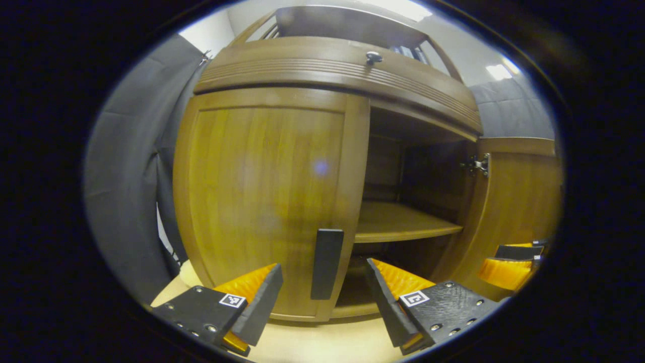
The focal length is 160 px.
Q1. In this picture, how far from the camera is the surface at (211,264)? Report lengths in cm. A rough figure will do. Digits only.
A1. 20

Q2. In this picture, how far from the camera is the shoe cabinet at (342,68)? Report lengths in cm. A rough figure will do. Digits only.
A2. 18

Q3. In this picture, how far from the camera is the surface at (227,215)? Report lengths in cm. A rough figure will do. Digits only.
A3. 19

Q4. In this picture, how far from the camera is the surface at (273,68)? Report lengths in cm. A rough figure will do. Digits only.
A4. 17

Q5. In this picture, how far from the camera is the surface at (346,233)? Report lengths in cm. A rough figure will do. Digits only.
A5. 21

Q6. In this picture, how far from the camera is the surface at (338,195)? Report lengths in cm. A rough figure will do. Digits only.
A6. 20

